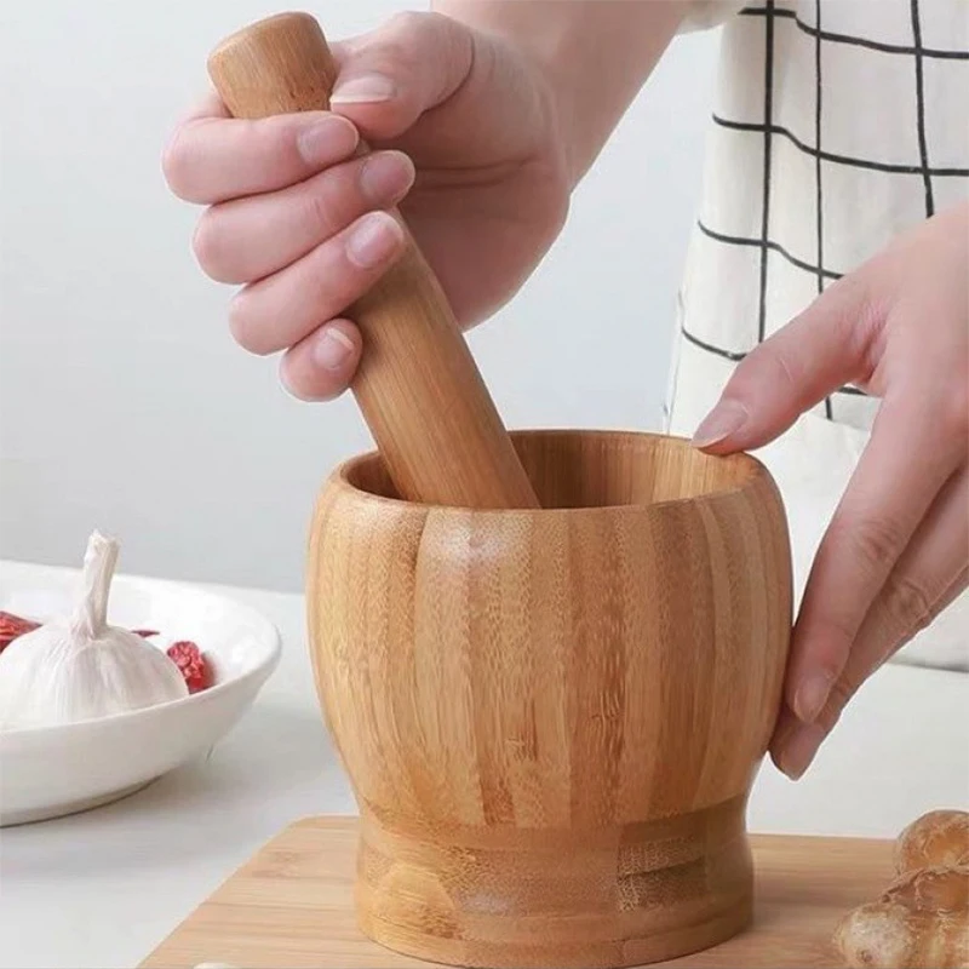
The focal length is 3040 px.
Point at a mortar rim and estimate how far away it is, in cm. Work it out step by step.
Pixel: (641, 435)
Edge pixels: (325, 482), (768, 471)
Apparent span = √((768 − 325)² + (482 − 471)²) = 443 px
True span ≈ 10.3 cm
Depth = focal length × true span ÷ apparent span = 3040 × 10.3 ÷ 443 = 70.7 cm
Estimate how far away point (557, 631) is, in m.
0.663
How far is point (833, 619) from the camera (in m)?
0.720
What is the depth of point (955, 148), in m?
0.978
